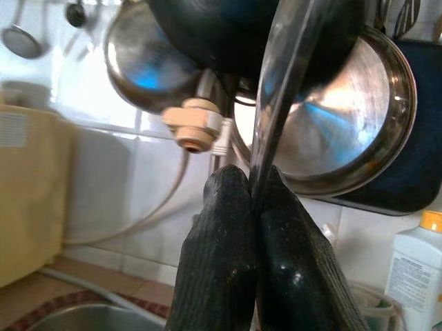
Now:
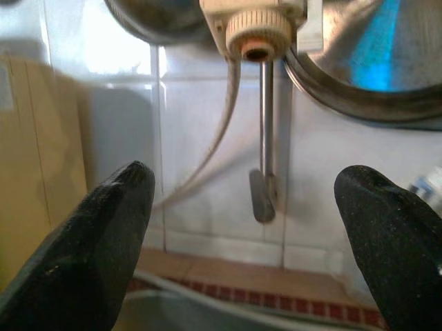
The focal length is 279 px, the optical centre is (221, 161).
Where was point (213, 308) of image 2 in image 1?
[150, 321]
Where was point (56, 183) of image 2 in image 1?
[42, 204]
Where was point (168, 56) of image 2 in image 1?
[149, 118]
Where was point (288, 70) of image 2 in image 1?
[232, 144]
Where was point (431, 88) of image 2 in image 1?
[316, 177]
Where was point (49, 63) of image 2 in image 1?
[55, 107]
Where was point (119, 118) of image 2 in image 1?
[102, 158]
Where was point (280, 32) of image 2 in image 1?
[204, 141]
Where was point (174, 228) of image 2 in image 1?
[131, 253]
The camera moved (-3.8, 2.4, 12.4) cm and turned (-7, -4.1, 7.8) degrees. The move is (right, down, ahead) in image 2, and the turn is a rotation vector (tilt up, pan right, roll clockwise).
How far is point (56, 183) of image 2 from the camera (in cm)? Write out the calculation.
Same point in image 1: (42, 204)
Lens distortion: small
Without the rotation = (42, 204) rotated by (7, 4.1, -7.8) degrees = (76, 190)
Parallax in x = 76 - 56 = 20 px
Pixels from centre = 76 - 221 = -145 px
Depth = (focal length * move right - pixels from centre * move ahead) / parallax = (279 * (-3.8) - (-145) * 12.4) / 20 = (-1060.2 - (-1798)) / 20 = 737.8 / 20 = 36.9 cm
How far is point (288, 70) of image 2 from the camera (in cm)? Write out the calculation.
Same point in image 1: (232, 144)
Lens distortion: small
Without the rotation = (232, 144) rotated by (7, 4.1, -7.8) degrees = (248, 107)
Parallax in x = 248 - 288 = -40 px
Pixels from centre = 248 - 221 = 27 px
Depth = (focal length * move right - pixels from centre * move ahead) / parallax = (279 * (-3.8) - 27 * 12.4) / (-40) = (-1060.2 - 334.8) / (-40) = -1395 / (-40) = 34.9 cm
